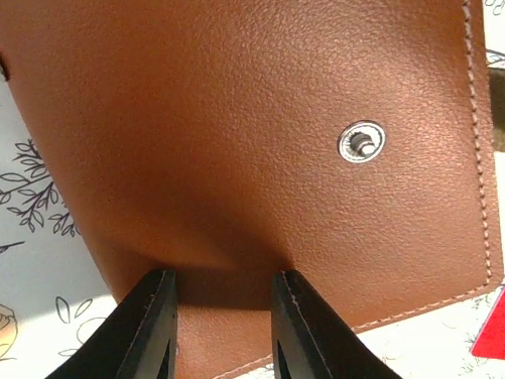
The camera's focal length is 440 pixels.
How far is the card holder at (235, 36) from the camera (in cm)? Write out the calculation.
Physical size ≈ 8.0 cm
Edges: (52, 176), (482, 32)
Size in pixels = √((482 − 52)² + (176 − 32)²) = 453 px
Distance from the camera = focal length × physical size / size in pixels = 440 × 8.0 / 453 = 7.8 cm
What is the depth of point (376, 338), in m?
0.139
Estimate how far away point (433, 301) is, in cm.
10.3
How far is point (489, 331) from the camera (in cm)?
15.9
